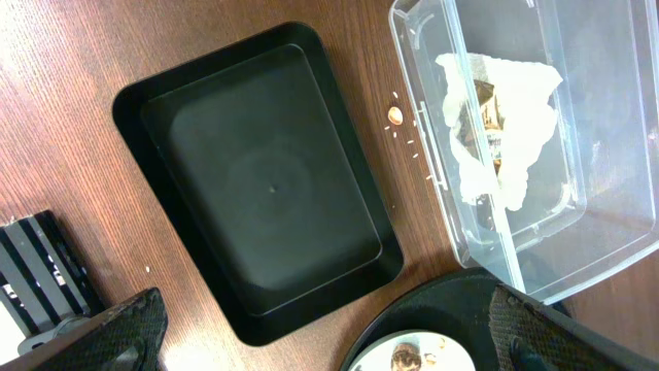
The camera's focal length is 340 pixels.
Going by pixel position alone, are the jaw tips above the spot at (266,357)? yes
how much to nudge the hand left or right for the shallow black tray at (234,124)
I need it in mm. left 95mm
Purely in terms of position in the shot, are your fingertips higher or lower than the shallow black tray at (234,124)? lower
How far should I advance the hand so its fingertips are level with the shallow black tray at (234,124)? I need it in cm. around 25.2cm
